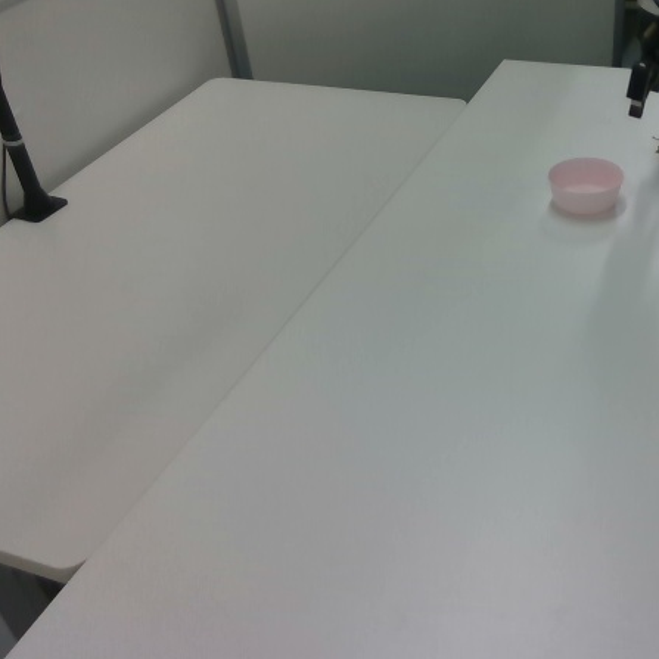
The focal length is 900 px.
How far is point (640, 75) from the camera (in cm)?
134.4
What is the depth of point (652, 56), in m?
1.349
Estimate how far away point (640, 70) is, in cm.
133.9
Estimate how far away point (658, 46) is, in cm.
133.5
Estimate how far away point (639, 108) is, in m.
1.401
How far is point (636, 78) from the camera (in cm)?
135.1
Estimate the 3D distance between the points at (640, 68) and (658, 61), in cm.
4.8
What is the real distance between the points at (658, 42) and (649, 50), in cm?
2.0
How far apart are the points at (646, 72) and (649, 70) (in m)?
0.006
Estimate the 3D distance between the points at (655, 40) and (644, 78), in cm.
5.6
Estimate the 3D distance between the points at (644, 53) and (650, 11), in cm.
7.1
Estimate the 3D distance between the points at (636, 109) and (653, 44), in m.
0.107
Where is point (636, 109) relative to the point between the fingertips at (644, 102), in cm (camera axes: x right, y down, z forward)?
-2.4, 2.2, -4.6
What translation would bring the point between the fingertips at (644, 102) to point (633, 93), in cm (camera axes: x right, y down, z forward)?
-3.5, 0.4, -7.8
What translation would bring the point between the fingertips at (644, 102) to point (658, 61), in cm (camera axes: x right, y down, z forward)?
0.2, -4.4, -8.3
